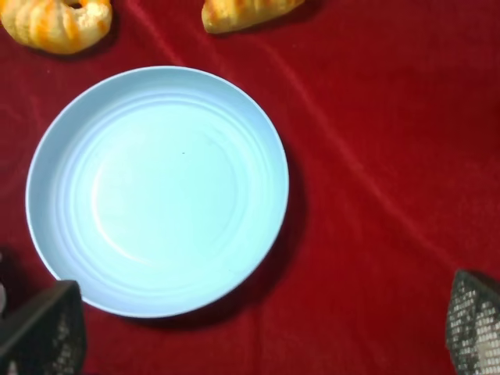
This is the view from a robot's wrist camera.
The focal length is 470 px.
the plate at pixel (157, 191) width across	22 centimeters
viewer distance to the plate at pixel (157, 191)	43 centimeters
